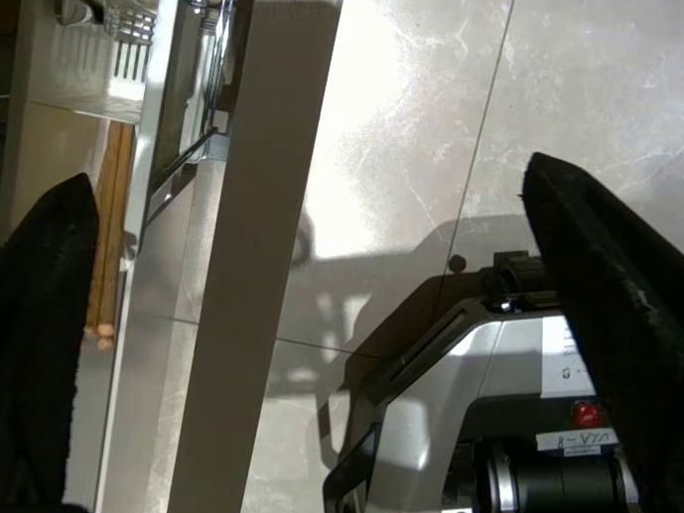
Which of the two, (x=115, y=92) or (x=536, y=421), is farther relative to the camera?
(x=536, y=421)

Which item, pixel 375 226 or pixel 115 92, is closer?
pixel 115 92

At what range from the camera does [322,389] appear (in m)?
1.033

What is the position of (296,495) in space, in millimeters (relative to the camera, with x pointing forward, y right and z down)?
(1092, -81, 397)

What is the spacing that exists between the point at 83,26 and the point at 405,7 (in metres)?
0.606

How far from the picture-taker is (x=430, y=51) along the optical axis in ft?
2.953

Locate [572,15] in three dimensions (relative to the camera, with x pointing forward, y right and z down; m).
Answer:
(0.893, 0.304, -0.324)

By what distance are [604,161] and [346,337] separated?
1.483 ft

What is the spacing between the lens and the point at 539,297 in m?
0.795

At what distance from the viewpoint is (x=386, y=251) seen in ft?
3.206

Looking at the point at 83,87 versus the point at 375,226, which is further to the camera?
the point at 375,226

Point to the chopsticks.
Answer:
[110, 239]

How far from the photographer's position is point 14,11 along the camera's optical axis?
33.5cm

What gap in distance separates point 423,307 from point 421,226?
0.409 feet

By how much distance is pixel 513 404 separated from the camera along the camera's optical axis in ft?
2.513

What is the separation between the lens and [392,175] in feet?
3.100

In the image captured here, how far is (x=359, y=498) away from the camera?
829 millimetres

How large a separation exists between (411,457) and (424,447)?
0.070 feet
